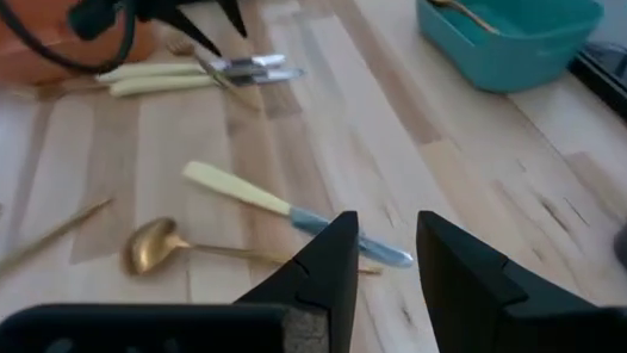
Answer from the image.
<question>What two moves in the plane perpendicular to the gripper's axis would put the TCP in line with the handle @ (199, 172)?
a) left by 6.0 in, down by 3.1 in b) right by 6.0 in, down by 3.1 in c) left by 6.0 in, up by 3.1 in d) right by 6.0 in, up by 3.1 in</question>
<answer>a) left by 6.0 in, down by 3.1 in</answer>
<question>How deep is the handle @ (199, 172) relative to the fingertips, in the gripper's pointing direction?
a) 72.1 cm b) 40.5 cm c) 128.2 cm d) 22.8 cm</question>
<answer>d) 22.8 cm</answer>
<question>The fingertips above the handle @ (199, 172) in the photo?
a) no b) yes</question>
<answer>a) no</answer>
